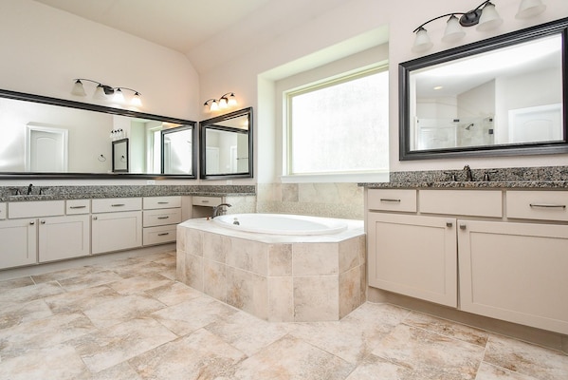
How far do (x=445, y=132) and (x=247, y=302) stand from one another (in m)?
1.93

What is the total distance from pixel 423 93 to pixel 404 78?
200 mm

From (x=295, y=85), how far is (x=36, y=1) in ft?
9.57

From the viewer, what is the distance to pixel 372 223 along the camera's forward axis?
2191 mm

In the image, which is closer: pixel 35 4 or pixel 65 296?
pixel 65 296

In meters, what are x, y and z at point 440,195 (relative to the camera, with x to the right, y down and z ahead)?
(1.02, 0.03, 1.88)

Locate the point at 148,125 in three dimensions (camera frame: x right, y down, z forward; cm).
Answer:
(-185, -88, 401)

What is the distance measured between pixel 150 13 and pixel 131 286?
9.86 feet

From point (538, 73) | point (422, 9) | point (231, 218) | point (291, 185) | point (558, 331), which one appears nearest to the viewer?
point (558, 331)

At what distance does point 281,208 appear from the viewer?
383cm

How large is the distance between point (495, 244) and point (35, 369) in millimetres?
2501

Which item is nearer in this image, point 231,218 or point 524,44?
point 524,44

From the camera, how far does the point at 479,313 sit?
171 centimetres

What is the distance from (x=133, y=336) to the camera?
68.8 inches

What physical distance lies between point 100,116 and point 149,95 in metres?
0.71

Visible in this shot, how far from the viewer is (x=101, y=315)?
2041 millimetres

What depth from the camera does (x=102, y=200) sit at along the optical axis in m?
3.42

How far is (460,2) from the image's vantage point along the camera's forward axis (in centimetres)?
209

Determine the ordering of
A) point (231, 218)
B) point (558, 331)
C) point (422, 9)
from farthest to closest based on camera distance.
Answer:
1. point (231, 218)
2. point (422, 9)
3. point (558, 331)

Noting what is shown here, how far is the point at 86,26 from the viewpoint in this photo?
3483 mm

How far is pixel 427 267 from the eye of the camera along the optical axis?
75.4 inches

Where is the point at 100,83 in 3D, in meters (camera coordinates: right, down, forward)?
(-2.25, -1.31, 3.61)

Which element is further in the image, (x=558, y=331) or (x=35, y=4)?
(x=35, y=4)
